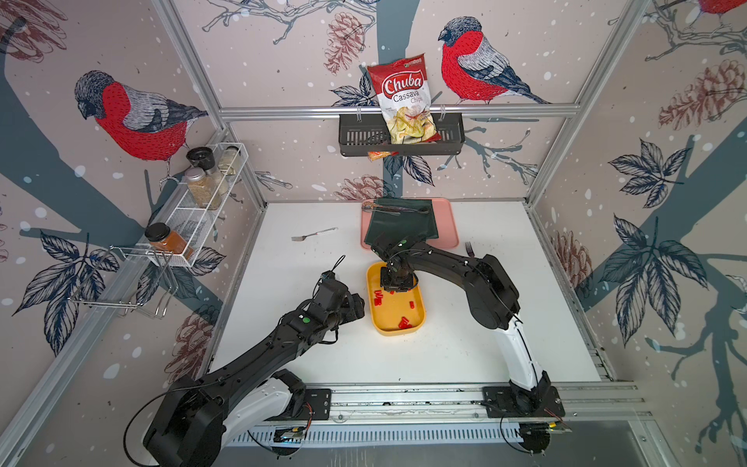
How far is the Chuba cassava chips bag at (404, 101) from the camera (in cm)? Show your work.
True size ≈ 24.9 cm
Endpoints: (395, 59), (414, 143)
Apparent size = sqrt((414 - 395)^2 + (143 - 59)^2) = 86 px
Focal length ≈ 280 px
Distance from the camera = focal length * true size / apparent size = 280 * 24.9 / 86 = 81.1 cm
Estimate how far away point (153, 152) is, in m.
0.719
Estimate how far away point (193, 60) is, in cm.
80.9
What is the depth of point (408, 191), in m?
1.256
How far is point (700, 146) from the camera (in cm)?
60.3
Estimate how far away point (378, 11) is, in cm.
76.9
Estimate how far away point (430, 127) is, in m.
0.902
